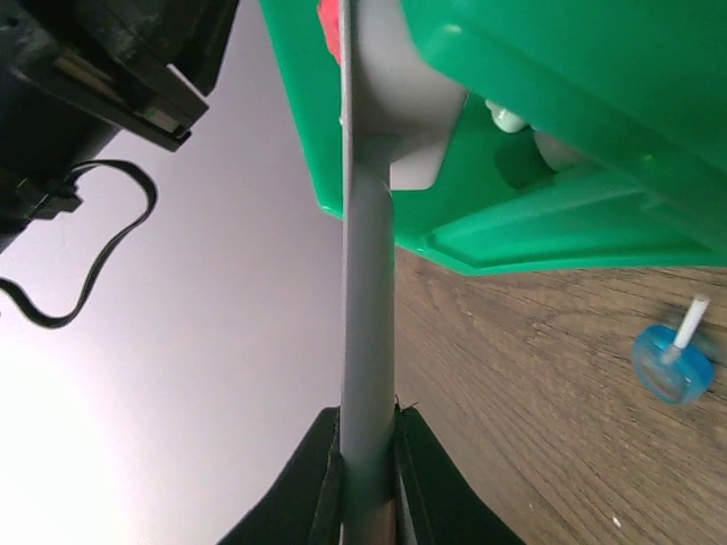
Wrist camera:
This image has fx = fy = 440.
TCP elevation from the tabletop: 9 cm
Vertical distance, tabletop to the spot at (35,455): 43 cm
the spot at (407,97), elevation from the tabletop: 7 cm
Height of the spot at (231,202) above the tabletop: 12 cm
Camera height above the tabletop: 10 cm
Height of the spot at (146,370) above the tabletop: 28 cm
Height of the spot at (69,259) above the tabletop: 30 cm
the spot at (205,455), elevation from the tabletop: 25 cm
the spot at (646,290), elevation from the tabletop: 0 cm
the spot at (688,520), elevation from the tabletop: 0 cm
